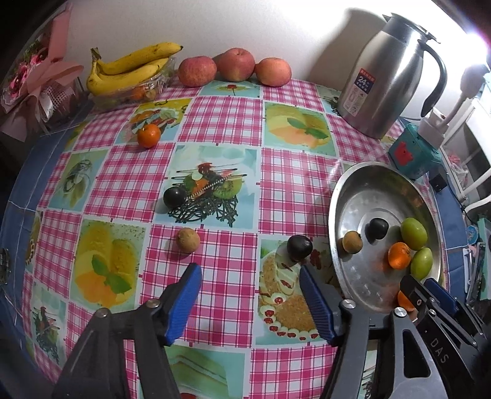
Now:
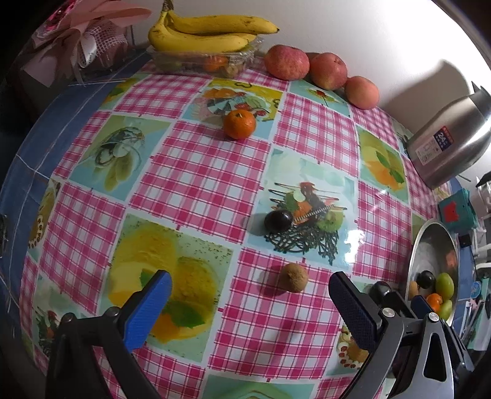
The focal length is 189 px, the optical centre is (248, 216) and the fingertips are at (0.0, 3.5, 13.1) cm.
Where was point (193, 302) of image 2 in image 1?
[122, 272]
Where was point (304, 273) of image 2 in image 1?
[191, 233]
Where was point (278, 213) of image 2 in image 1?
[169, 191]
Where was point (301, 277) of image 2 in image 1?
[187, 236]
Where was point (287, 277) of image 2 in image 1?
[178, 239]
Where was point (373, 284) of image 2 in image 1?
[287, 240]
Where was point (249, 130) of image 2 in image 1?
[154, 138]
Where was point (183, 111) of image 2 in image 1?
[115, 139]
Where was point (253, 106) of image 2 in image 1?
[165, 118]
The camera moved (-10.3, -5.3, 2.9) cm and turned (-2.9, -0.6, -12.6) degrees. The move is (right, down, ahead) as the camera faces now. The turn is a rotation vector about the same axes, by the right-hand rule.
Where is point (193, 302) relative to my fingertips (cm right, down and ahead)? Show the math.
Same point in image 1: (122, 272)
Lens distortion: too large to triangulate
Depth ≈ 15.0 cm
Right of the camera ≈ -4.9 cm
Down from the camera ≈ 7.7 cm
From the fingertips = (right, down, depth) - fingertips = (-4.9, 7.7, 15.0) - (0.0, 3.5, 13.1) = (-4.9, 4.2, 1.9) cm
Between the fingers? no
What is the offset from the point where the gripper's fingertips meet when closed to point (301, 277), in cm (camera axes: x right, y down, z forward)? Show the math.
Same point in image 1: (187, 236)
Lens distortion: small
Without the rotation = (187, 236) rotated by (2.9, 0.6, 12.6) degrees = (187, 213)
Shift in x = 187 - 301 = -114 px
Pixels from centre = 187 - 248 = -61 px
Depth = (focal length × move right - pixels from centre × move ahead) / shift = (189 × (-10.3) - (-61) × 2.9) / (-114) = (-1946.7 - (-176.9)) / (-114) = -1769.8 / (-114) = 15.5 cm
Right of the camera ≈ 4.7 cm
Down from the camera ≈ 5.4 cm
From the fingertips = (right, down, depth) - fingertips = (4.7, 5.4, 15.5) - (0.0, 3.5, 13.1) = (4.7, 1.9, 2.4) cm
Between the fingers? no
